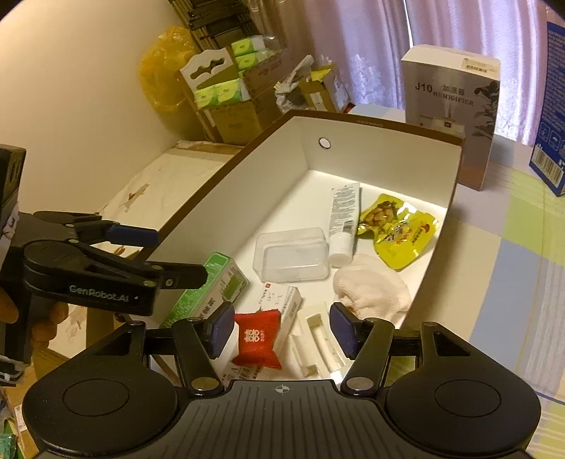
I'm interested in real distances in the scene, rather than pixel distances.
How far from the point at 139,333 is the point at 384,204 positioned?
323 millimetres

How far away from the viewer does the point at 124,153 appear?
48.70 inches

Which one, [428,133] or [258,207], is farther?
[258,207]

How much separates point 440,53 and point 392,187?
0.21 m

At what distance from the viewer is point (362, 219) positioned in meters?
0.33

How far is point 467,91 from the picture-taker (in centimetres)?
21.7

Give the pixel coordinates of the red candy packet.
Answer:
(257, 341)

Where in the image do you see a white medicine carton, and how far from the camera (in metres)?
(283, 304), 0.270 metres

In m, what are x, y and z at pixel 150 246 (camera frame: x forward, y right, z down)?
(0.240, -0.130, 0.003)

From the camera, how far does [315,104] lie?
90.5 centimetres

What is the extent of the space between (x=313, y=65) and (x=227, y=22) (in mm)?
817

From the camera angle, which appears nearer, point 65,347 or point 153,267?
point 153,267

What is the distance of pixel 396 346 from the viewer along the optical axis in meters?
0.08

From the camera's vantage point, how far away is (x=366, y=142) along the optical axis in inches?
12.40

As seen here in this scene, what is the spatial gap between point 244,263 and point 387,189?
22.7 centimetres

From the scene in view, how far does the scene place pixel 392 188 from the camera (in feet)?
1.14

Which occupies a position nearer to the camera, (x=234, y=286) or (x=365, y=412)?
(x=365, y=412)

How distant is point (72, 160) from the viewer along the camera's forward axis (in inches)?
40.14

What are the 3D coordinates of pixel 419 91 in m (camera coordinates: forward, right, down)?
(0.267, 0.178, -0.198)
